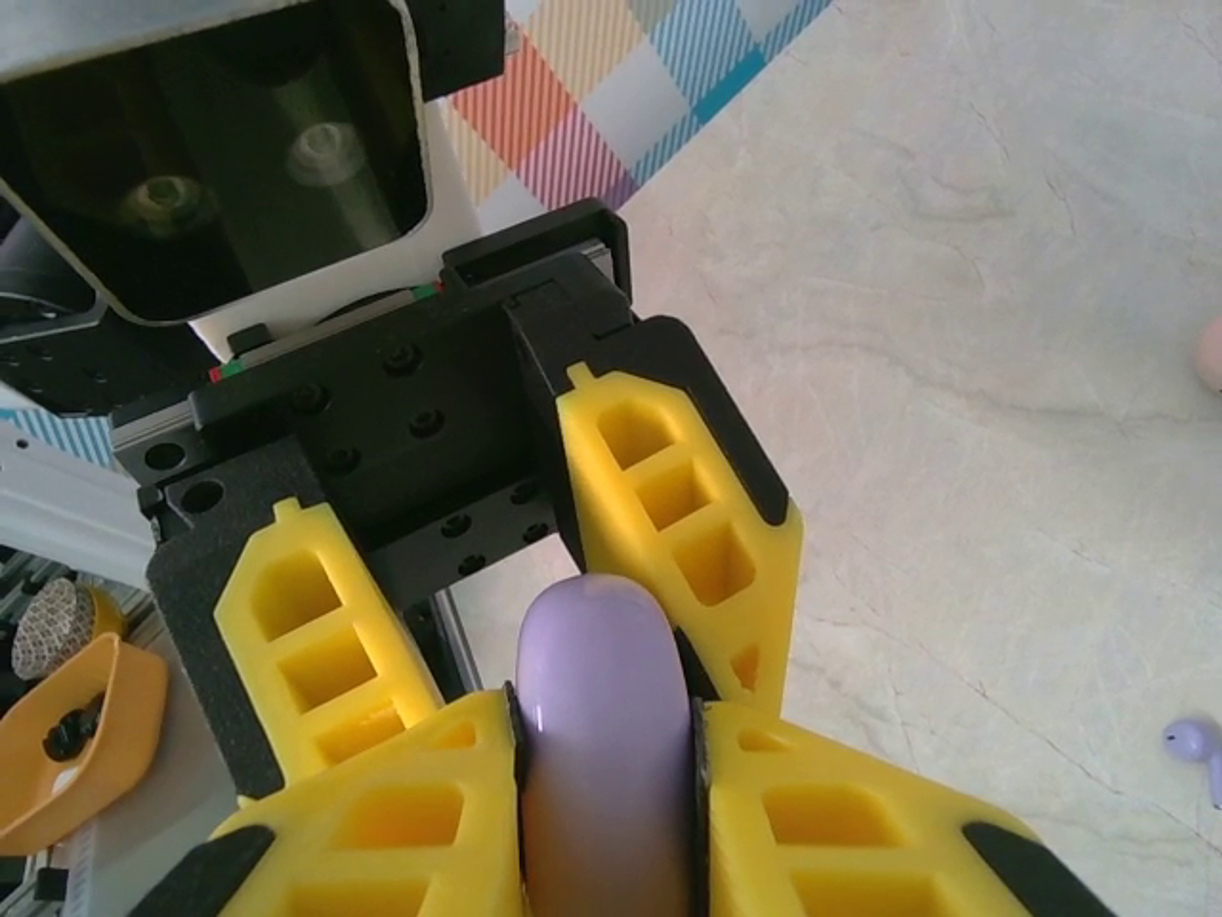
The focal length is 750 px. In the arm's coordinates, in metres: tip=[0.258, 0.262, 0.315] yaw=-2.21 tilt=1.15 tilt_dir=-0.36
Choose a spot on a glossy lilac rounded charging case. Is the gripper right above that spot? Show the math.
Glossy lilac rounded charging case: at (602, 652)
Where the gripper would land: (613, 744)
Offset right in the picture ≈ 0.008 m
Offset up in the picture ≈ 0.006 m
Picture right, in the arm's axes = (cos(yaw), sin(yaw)) = (cos(-2.21), sin(-2.21)) = (-0.597, -0.803)
Picture up, in the arm's axes = (-sin(yaw), cos(yaw)) = (0.803, -0.597)
Move = offset right × picture right + offset up × picture up = 0.008 × (-0.597, -0.803) + 0.006 × (0.803, -0.597) = (0.000, -0.010) m
Goal = tip + move = (0.258, 0.262) + (0.000, -0.010) = (0.258, 0.252) m
Distance to move = √(0.000² + (-0.010)²) = 0.010 m
Lined up (within 0.02 m)? 0.010 < 0.02, so yes
